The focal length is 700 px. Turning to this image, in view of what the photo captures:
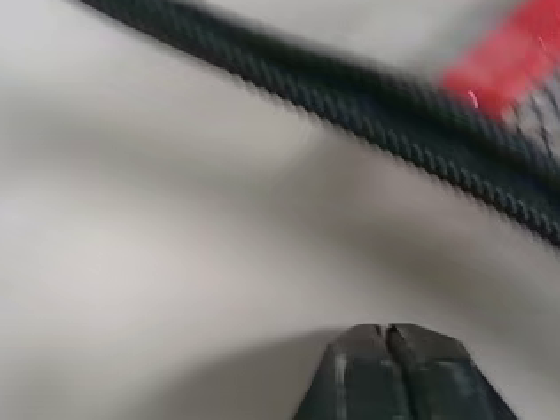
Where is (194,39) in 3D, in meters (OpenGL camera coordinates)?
(-0.010, 0.020, -0.086)

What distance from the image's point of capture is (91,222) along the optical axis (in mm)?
107

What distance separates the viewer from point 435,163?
83 mm

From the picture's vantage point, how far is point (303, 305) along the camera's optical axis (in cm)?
10.2

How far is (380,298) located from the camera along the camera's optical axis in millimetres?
102

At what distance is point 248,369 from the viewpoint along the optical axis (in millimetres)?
97

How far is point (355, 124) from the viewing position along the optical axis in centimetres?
8.3

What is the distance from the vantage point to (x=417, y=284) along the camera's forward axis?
103 millimetres

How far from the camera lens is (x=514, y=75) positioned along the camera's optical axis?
0.115m

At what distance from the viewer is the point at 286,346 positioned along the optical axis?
0.325 ft

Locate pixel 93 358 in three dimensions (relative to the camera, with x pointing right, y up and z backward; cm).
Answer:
(-2.6, -2.1, -9.8)

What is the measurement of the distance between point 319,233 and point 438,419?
0.045m

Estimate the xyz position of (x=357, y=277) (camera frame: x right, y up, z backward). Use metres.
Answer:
(0.012, -0.010, -0.104)
